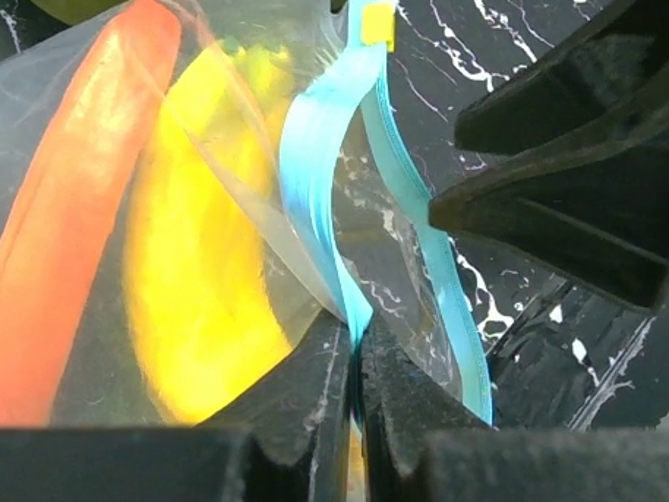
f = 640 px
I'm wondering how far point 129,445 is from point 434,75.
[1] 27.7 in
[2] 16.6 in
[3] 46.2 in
2
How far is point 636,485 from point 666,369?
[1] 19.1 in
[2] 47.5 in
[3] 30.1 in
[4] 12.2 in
1
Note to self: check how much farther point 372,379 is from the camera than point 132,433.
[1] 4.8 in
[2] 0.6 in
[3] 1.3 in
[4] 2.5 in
4
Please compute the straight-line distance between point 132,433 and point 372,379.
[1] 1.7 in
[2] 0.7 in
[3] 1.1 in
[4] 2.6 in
4
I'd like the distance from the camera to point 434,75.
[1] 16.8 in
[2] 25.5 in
1
